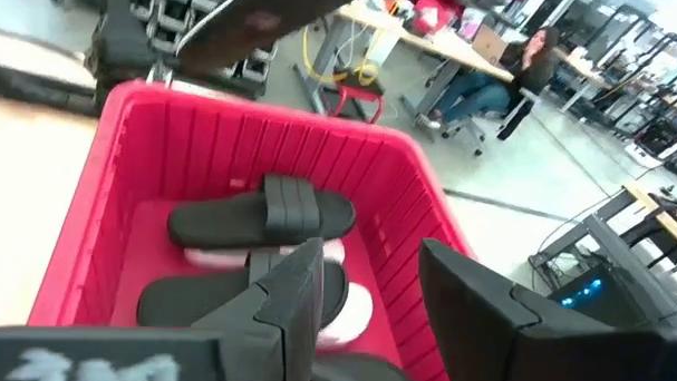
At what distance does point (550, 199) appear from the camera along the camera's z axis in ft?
11.378

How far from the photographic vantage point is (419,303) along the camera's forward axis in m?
0.512

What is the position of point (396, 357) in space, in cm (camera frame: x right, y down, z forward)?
(8.7, 25.0, 54.0)

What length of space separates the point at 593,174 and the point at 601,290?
3190mm

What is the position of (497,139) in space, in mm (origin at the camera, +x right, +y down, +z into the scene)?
(1615, -514, 3671)

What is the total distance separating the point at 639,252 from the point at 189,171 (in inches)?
121.24

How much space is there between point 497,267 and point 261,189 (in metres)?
2.232

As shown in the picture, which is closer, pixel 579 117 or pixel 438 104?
pixel 438 104

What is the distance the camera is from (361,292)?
1.834 feet

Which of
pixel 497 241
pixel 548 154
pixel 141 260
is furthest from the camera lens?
pixel 548 154

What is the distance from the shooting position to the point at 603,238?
2.198 metres

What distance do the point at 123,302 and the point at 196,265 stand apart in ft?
0.336

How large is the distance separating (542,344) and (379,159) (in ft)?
1.850

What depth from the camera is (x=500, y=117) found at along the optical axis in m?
3.378

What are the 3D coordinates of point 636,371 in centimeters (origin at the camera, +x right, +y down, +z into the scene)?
(3.1, 1.9, 3.8)

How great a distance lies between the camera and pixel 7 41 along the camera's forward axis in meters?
0.667

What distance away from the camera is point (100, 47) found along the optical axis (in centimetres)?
55.2

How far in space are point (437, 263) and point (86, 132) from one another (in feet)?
2.302

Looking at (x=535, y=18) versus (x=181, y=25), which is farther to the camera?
(x=535, y=18)

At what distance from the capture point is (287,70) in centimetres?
290.9

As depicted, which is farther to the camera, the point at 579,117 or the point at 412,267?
the point at 579,117

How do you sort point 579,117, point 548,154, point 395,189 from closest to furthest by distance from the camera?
point 395,189, point 548,154, point 579,117

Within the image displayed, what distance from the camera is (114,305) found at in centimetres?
43.9
